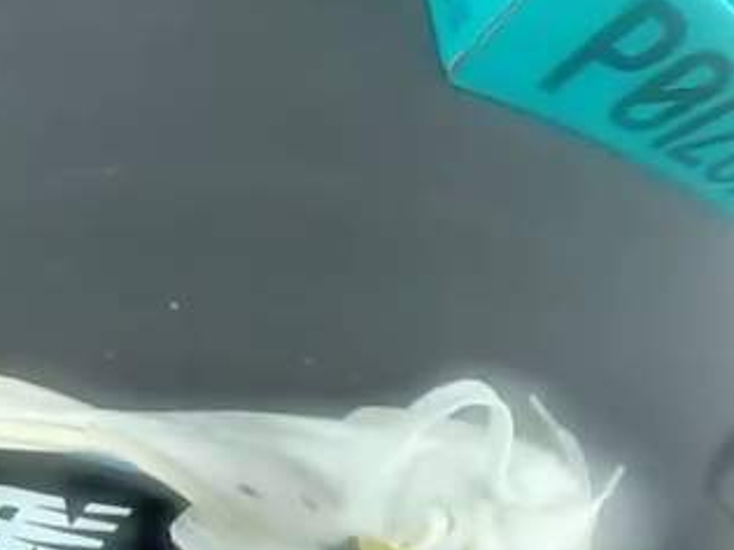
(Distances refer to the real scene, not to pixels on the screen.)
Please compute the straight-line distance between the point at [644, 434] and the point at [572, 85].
22.5 centimetres

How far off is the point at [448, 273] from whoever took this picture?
24.1 centimetres

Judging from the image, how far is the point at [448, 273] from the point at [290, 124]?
10.6 centimetres

